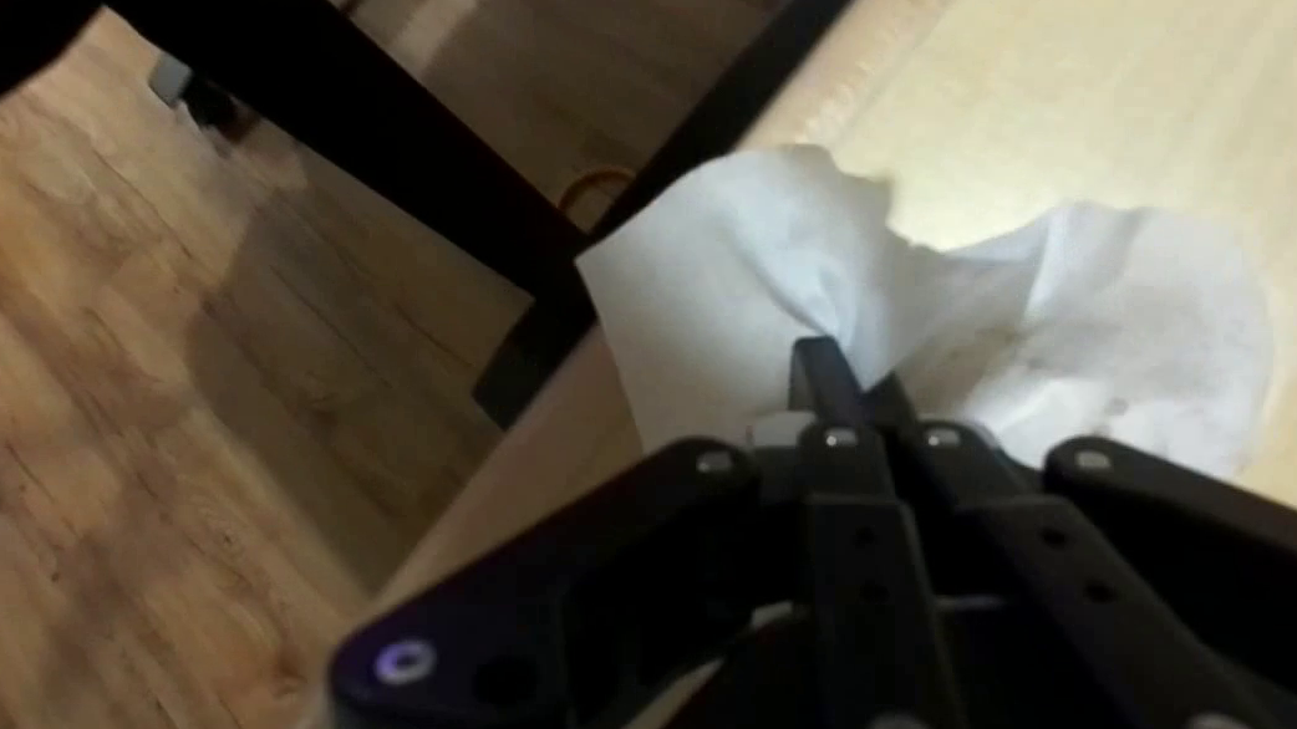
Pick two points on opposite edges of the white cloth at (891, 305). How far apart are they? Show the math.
Real size ≈ 12.2 cm
Edge pixels: (590, 291), (1269, 323)
Size in pixels = √((1269 − 590)² + (323 − 291)²) = 680 px
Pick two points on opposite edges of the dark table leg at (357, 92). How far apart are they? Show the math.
Real size ≈ 7.8 cm
Edge pixels: (313, 148), (387, 55)
Size in pixels = √((387 − 313)² + (148 − 55)²) = 119 px
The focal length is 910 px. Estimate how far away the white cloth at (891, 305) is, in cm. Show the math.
Distance from the camera = focal length × real size ÷ size in pixels = 910 × 12.2 ÷ 680 = 16.3 cm
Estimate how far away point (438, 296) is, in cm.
116.0
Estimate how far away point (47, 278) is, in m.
1.408
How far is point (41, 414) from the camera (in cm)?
132.7
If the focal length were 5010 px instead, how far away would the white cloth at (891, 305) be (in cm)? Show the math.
Distance from the camera = focal length × real size ÷ size in pixels = 5010 × 12.2 ÷ 680 = 89.9 cm
